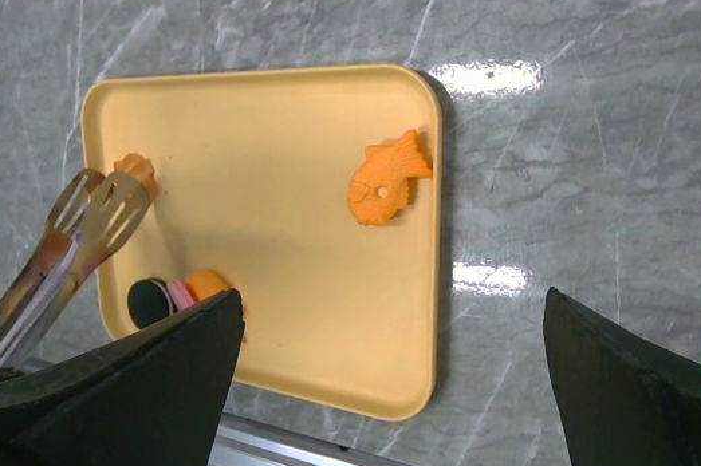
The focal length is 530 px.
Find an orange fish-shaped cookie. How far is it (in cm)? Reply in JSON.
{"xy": [378, 192], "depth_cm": 31.0}
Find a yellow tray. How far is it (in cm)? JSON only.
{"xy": [256, 154], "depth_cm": 36.1}
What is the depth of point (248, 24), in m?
0.350
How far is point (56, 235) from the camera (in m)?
0.340
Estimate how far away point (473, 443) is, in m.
0.330
